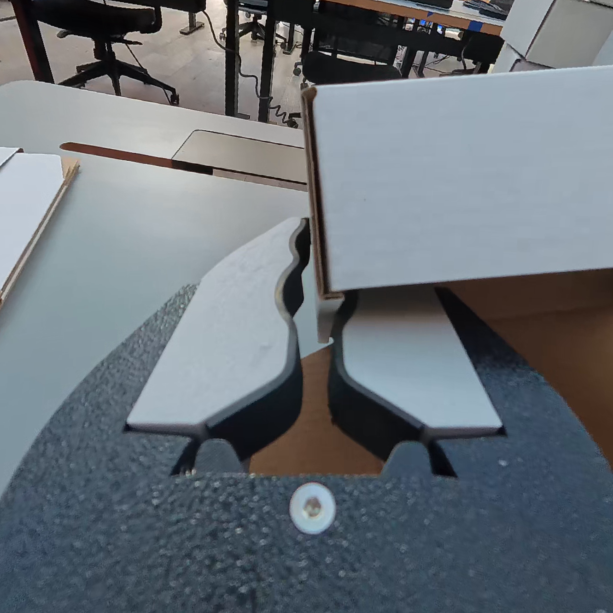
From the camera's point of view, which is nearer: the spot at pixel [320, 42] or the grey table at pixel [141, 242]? The grey table at pixel [141, 242]
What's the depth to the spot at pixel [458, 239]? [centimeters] ~7.6 cm
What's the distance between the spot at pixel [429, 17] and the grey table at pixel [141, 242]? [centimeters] ~147.4 cm
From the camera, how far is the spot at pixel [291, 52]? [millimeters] ~3437 mm
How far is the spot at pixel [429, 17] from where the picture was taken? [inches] ~47.5 in
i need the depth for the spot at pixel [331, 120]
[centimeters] ~8.2 cm
